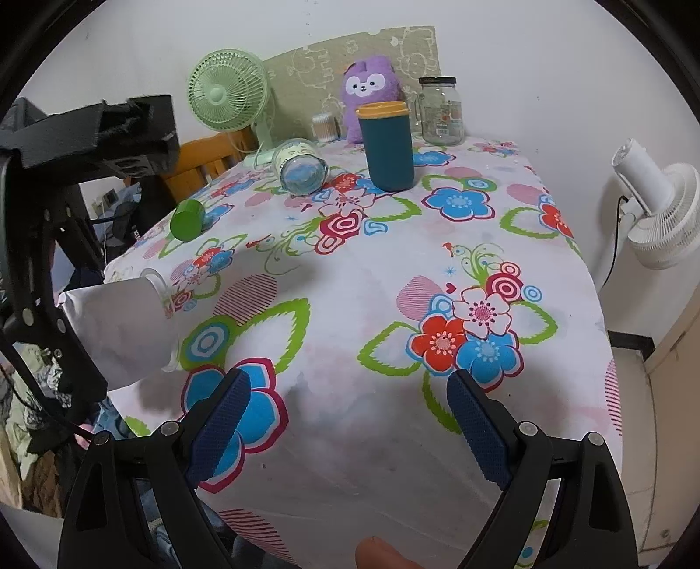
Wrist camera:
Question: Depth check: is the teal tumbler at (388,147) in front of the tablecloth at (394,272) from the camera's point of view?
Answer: No.

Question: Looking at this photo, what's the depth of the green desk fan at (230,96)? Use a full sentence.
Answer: The camera sees the green desk fan at (230,96) at a depth of 16.3 inches.

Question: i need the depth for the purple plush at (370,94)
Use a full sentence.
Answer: From the viewpoint of this photo, the purple plush at (370,94) is 17.3 inches away.

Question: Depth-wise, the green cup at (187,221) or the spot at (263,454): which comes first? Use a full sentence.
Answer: Between the green cup at (187,221) and the spot at (263,454), the one more in the foreground is the spot at (263,454).

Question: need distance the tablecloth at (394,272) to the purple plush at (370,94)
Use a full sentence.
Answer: Going straight from the tablecloth at (394,272) to the purple plush at (370,94) covers 18.5 inches.

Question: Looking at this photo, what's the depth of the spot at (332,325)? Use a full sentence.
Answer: The camera sees the spot at (332,325) at a depth of 6.8 inches.

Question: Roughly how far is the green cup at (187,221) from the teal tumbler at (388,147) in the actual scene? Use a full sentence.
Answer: Measured point to point, the green cup at (187,221) and the teal tumbler at (388,147) are 11.0 inches apart.

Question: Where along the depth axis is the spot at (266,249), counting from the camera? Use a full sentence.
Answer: The spot at (266,249) appears at a camera distance of 10.3 inches.

